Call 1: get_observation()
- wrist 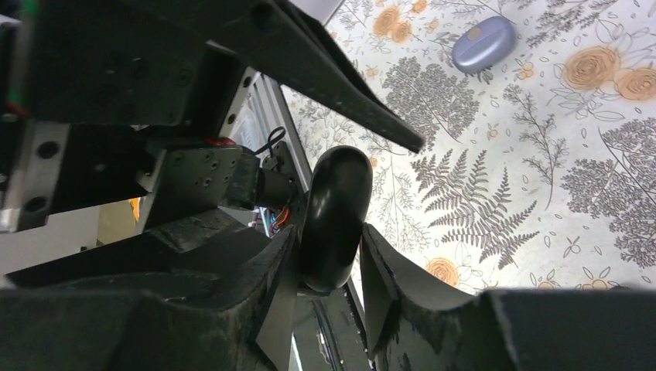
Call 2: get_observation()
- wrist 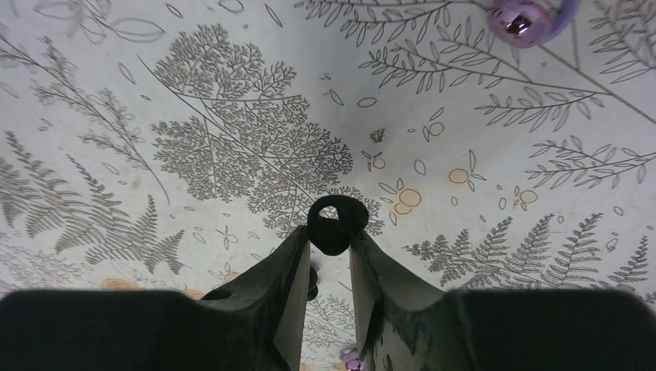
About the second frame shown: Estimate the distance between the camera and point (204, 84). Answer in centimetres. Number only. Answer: 13.6
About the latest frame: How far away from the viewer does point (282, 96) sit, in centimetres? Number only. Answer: 13.5
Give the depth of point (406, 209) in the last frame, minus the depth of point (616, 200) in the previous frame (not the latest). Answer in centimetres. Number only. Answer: -9.8
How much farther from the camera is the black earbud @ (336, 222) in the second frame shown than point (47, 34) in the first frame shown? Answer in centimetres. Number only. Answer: 6.8
